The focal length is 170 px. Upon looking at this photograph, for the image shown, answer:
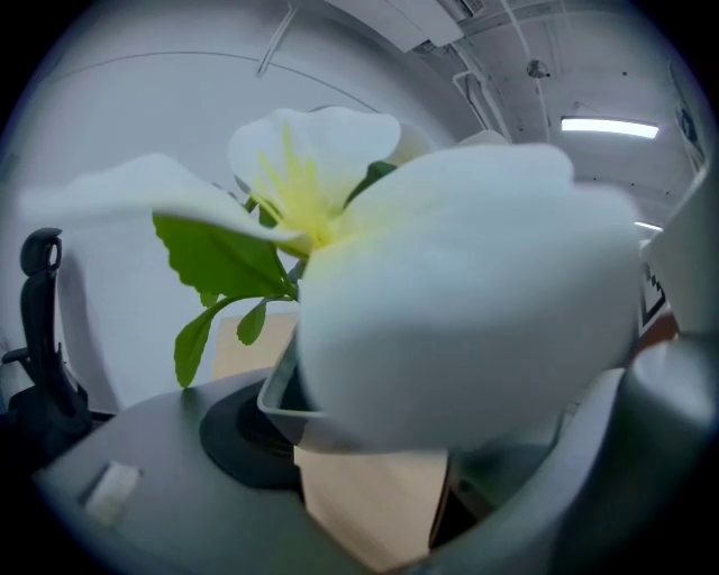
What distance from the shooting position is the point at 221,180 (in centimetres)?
52.8

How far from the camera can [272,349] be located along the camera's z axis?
0.485m

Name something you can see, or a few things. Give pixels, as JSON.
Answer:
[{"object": "blurred white petal", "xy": [472, 304]}]

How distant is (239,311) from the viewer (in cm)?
69.5

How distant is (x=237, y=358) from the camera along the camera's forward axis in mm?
406

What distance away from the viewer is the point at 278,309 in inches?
31.57
